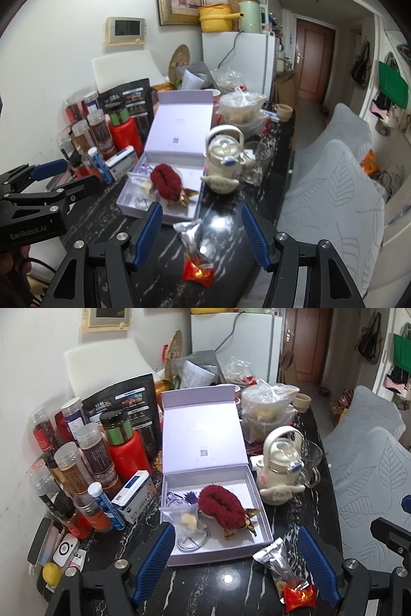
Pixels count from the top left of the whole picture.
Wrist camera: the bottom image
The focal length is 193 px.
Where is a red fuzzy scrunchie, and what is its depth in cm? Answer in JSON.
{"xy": [221, 509], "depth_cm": 35.0}
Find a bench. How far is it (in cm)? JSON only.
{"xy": [204, 606], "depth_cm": 30.3}
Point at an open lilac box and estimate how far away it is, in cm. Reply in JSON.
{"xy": [261, 521], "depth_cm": 41.9}
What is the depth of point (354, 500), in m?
0.493
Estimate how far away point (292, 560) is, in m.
0.376
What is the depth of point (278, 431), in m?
0.367
